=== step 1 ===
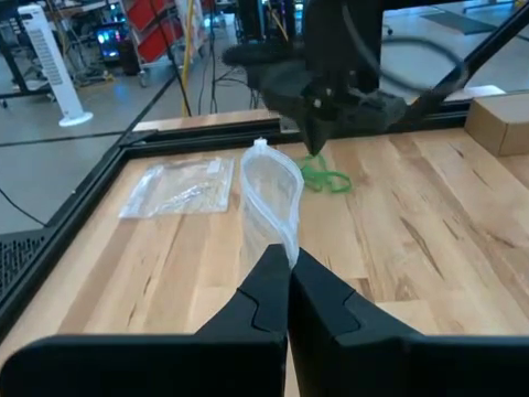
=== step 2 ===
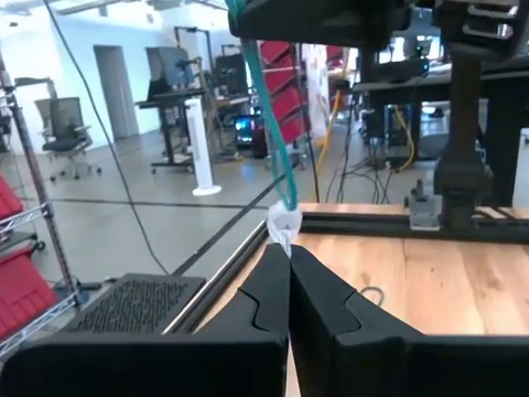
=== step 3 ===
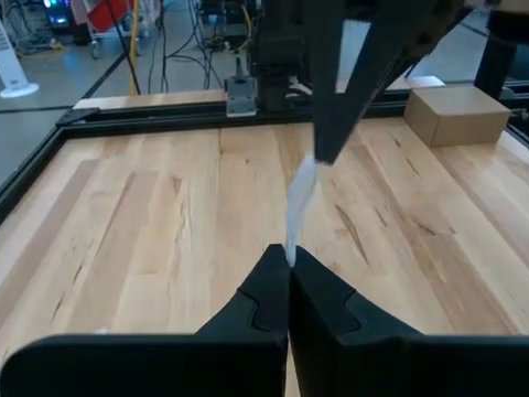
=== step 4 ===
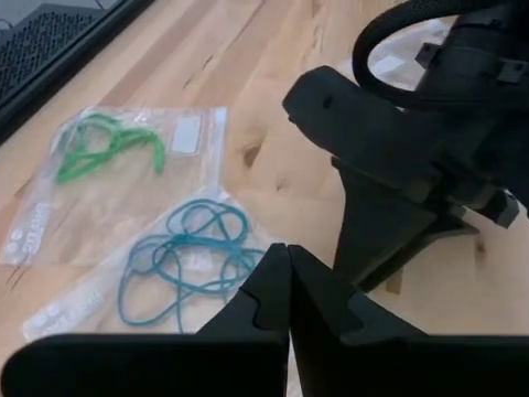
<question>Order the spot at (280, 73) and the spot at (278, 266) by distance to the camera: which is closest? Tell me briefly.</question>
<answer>Should be the spot at (278, 266).</answer>
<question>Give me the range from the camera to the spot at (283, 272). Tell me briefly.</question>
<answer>8.4 centimeters or so.</answer>
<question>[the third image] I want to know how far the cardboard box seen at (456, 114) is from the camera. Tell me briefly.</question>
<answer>51.2 centimeters or so.</answer>
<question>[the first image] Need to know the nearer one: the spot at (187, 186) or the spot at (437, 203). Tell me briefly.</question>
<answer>The spot at (437, 203) is closest.</answer>
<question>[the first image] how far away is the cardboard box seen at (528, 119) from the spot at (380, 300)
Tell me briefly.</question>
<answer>Roughly 35.8 centimeters in a straight line.</answer>
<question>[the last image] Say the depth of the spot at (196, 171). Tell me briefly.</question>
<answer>Roughly 29.9 centimeters from the viewpoint.</answer>
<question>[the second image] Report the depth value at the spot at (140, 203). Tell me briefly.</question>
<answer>347.0 centimeters.</answer>
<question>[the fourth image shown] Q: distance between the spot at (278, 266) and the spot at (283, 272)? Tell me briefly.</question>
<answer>Around 0.4 centimeters, point to point.</answer>
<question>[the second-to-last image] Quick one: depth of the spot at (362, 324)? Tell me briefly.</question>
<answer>It's about 6.1 centimeters away.</answer>
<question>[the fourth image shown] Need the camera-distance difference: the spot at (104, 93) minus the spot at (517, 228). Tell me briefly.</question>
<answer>9.6 centimeters more distance.</answer>
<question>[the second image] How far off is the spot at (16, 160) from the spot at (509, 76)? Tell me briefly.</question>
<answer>Roughly 388.3 centimeters.</answer>
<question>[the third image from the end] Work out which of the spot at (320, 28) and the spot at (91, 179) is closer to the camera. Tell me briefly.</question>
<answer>The spot at (320, 28), I think.</answer>
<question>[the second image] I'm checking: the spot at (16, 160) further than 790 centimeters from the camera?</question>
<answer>No</answer>
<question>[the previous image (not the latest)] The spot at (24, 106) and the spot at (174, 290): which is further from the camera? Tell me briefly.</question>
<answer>The spot at (24, 106) is the farther one.</answer>
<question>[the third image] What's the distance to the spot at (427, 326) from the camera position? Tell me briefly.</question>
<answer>That's 30.5 centimeters.</answer>
